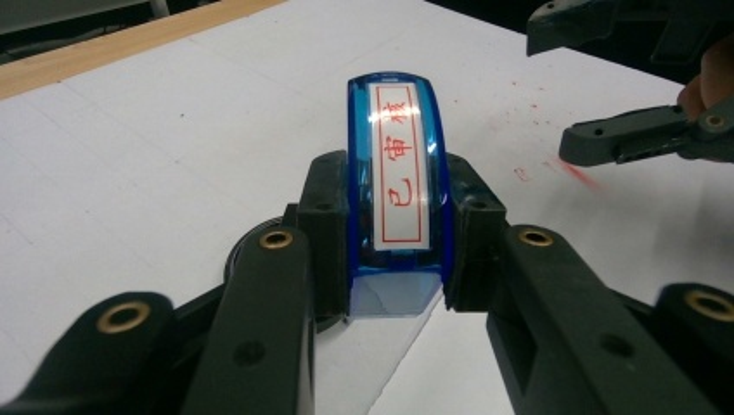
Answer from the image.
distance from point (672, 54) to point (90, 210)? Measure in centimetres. roughly 32.2 centimetres
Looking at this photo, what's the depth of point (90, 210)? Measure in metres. roughly 0.221 metres
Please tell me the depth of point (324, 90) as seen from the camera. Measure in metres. roughly 0.330 metres
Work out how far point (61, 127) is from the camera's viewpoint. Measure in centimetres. roughly 26.8 centimetres
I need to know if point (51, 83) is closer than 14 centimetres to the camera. no
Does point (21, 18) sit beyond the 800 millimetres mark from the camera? yes
